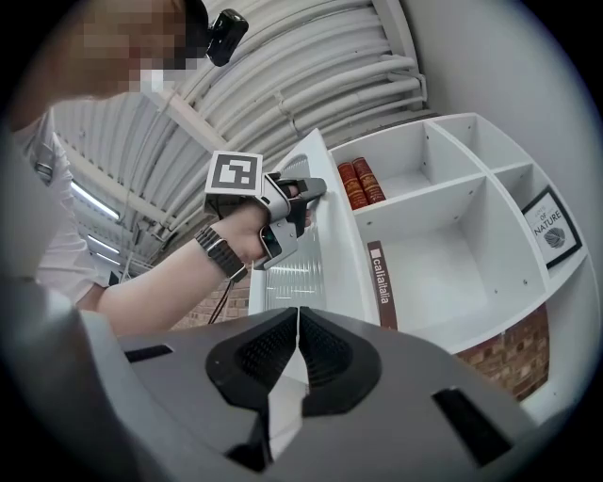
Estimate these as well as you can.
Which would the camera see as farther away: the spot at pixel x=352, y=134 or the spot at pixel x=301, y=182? spot at pixel x=352, y=134
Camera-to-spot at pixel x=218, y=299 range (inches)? 35.1
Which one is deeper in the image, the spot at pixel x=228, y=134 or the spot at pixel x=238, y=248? spot at pixel x=228, y=134
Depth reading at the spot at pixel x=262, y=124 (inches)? 32.6
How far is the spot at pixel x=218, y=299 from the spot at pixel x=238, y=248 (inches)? 38.9
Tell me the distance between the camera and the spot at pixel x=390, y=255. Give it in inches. 17.5
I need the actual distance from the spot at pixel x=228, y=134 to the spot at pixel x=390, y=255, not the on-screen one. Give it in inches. 67.3
